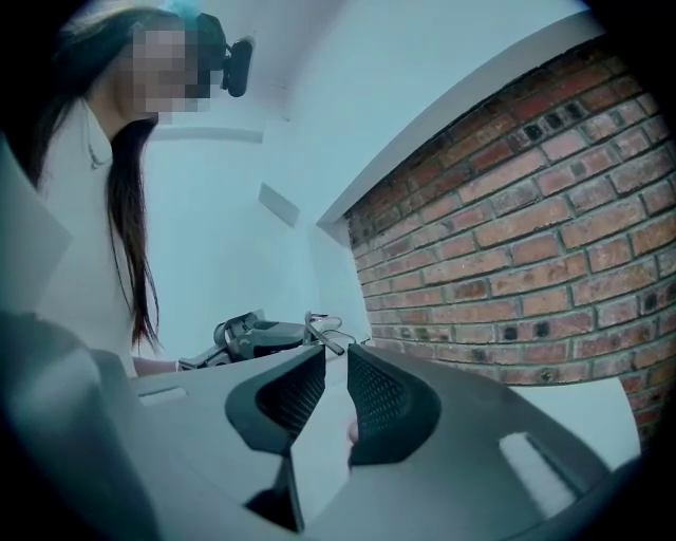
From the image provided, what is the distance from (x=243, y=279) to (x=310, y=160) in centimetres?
61.9

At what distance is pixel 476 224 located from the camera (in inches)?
12.20

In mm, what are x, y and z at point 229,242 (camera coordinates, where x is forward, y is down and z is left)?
(613, -117, 478)

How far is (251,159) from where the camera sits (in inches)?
28.89

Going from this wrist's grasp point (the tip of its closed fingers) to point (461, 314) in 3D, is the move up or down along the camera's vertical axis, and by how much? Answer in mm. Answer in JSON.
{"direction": "down", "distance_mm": 68}

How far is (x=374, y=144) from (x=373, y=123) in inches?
2.78

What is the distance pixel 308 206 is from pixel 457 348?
78.0 cm

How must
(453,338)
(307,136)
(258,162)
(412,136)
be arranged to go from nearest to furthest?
(412,136), (453,338), (307,136), (258,162)

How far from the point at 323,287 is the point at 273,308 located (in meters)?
0.230

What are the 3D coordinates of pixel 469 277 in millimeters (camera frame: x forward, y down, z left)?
(338, 20, -329)

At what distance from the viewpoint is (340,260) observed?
71.9 centimetres

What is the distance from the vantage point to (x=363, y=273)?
0.692 m

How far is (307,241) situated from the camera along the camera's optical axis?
68.0 cm

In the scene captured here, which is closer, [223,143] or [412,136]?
[412,136]

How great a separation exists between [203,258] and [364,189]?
2.296 ft

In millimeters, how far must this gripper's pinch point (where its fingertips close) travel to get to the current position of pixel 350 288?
600

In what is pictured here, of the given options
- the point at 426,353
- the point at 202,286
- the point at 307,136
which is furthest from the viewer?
the point at 307,136

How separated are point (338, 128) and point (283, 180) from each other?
1.198 feet

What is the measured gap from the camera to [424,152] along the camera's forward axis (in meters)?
0.387

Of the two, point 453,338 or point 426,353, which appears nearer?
point 453,338

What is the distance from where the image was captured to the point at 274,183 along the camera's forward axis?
2.212 ft

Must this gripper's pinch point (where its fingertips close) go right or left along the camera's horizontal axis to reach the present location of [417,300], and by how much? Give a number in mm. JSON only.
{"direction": "right", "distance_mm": 257}

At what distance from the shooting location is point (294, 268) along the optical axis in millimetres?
697

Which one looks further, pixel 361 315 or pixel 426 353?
pixel 361 315

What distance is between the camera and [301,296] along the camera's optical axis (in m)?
0.682

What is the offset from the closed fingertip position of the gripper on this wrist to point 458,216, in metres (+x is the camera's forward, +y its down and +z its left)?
(0.238, -0.191, -0.317)

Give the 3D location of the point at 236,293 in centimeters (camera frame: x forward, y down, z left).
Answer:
(58.4, 9.8, 42.2)
